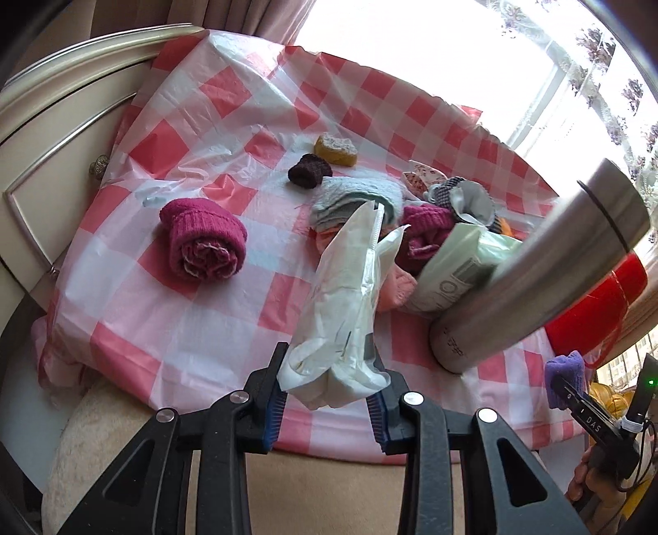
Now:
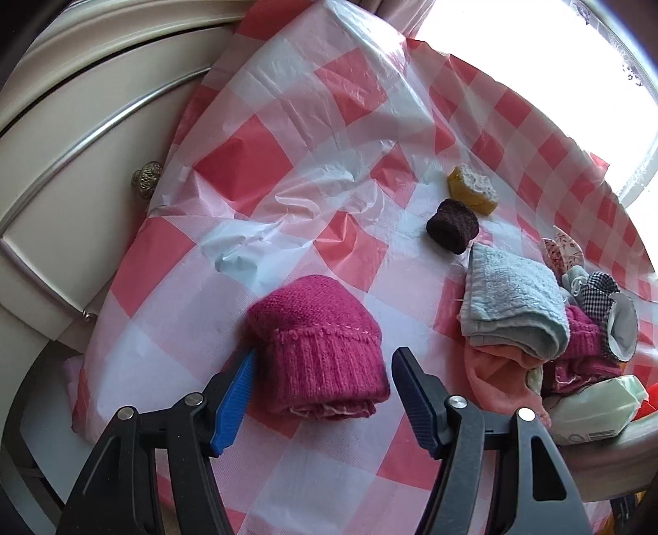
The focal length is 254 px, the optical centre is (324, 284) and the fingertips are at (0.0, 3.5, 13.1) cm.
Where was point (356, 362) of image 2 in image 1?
[215, 221]
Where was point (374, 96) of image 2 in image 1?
[240, 96]
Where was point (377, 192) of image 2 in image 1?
[250, 160]
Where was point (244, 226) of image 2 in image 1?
[159, 182]
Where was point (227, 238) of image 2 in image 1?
[149, 188]
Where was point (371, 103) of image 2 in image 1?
[238, 101]
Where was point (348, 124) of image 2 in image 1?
[223, 117]
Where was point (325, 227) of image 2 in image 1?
[211, 183]
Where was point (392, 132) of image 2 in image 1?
[259, 118]
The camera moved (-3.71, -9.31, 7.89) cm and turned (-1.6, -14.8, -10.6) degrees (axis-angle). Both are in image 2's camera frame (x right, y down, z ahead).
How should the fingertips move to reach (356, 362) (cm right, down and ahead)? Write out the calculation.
Match in image 1: (215, 221)
Lens distortion: too large to triangulate
Estimated depth ~ 10.3 cm
Right of the camera = (x - centre x) * depth / focal length = (356 - 324) * 10.3 / 254 = 1.3 cm
Down from the camera = (y - centre y) * depth / focal length = (362 - 284) * 10.3 / 254 = 3.2 cm
Offset = (right, down, depth) - fingertips = (1.3, 3.2, 10.3) - (0.0, 3.5, 13.1) = (1.3, -0.3, -2.8) cm
Would closing now pinch that exact spot? maybe
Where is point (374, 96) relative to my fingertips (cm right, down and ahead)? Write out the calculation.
Match in image 1: (240, 96)
Lens distortion: too large to triangulate
Estimated depth ~ 16.9 cm
Right of the camera ~ 4.3 cm
Down from the camera ~ -15.9 cm
Offset = (right, down, depth) - fingertips = (4.3, -15.9, 16.9) - (0.0, 3.5, 13.1) = (4.3, -19.4, 3.8) cm
Would closing now pinch that exact spot? no
